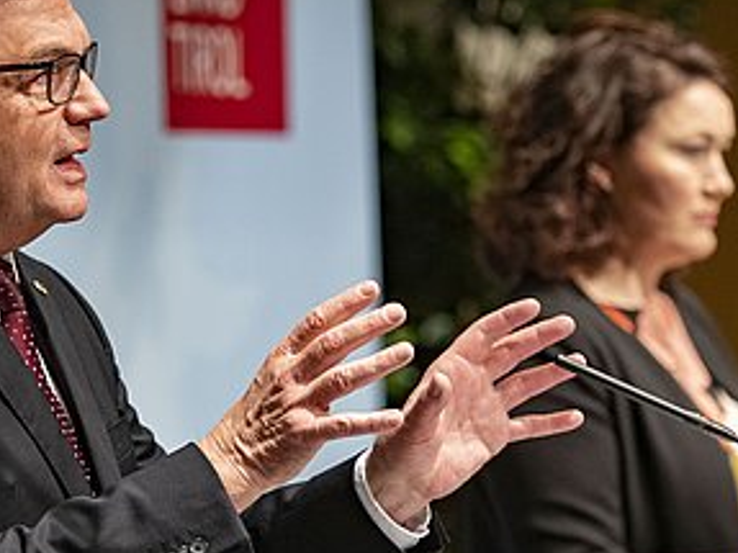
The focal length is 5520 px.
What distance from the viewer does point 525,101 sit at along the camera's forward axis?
808 centimetres

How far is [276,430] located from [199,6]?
6.06 m

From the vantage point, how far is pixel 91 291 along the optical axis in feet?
33.4

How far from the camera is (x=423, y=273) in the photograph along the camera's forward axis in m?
12.2

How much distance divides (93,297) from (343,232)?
144 cm

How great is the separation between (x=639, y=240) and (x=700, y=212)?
10 centimetres

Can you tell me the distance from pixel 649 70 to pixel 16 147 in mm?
2787

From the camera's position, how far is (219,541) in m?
4.83

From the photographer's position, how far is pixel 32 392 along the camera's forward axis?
5180 millimetres

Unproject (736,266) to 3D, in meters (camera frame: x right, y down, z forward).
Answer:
(0.94, -0.03, 14.09)

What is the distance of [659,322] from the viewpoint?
310 inches

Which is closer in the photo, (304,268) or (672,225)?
(672,225)

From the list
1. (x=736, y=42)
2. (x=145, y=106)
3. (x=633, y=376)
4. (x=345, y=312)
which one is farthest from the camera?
(x=736, y=42)

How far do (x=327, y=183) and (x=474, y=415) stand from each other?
253 inches

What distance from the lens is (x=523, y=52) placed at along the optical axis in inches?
550

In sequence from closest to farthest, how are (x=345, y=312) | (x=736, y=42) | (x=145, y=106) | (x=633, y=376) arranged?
(x=345, y=312), (x=633, y=376), (x=145, y=106), (x=736, y=42)

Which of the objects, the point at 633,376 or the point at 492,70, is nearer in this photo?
the point at 633,376

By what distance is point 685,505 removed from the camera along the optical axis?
7.24 meters

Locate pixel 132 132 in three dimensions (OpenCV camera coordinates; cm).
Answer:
(-45, -27, 1045)

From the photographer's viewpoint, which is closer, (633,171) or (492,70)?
(633,171)

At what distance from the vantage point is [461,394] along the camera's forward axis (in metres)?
5.09

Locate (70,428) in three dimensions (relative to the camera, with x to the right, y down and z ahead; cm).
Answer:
(-29, 15, 535)

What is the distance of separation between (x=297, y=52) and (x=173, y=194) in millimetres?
912
